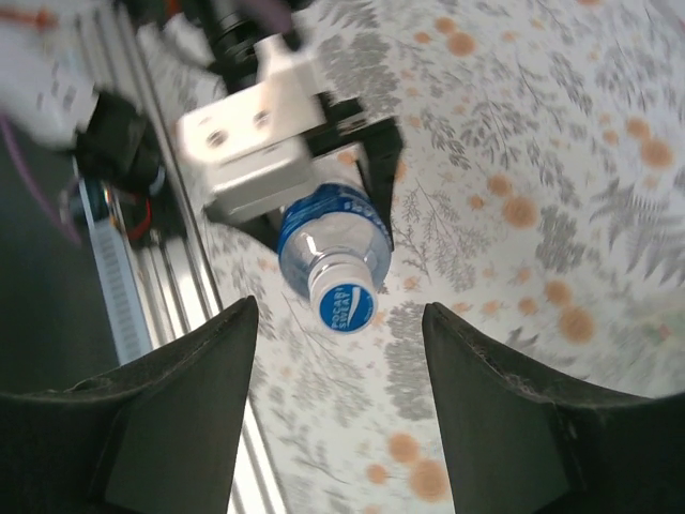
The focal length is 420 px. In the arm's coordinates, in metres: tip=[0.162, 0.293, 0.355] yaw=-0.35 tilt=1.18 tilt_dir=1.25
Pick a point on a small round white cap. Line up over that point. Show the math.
Small round white cap: pixel (345, 303)
Going straight down, the gripper lands at: (345, 327)
Offset right in the picture ≈ 0.001 m
Offset up in the picture ≈ 0.010 m
Picture right, in the arm's axes = (cos(yaw), sin(yaw)) = (cos(-0.35), sin(-0.35)) = (0.939, -0.343)
Picture up, in the arm's axes = (-sin(yaw), cos(yaw)) = (0.343, 0.939)
Move = offset right * picture right + offset up * picture up = 0.001 * (0.939, -0.343) + 0.010 * (0.343, 0.939) = (0.004, 0.009) m
New position = tip + move = (0.162, 0.293) + (0.004, 0.009) = (0.166, 0.302) m
Length of the move = sqrt(0.004^2 + 0.009^2) = 0.010 m
Already lined up (within 0.02 m)? 0.010 < 0.02, so yes
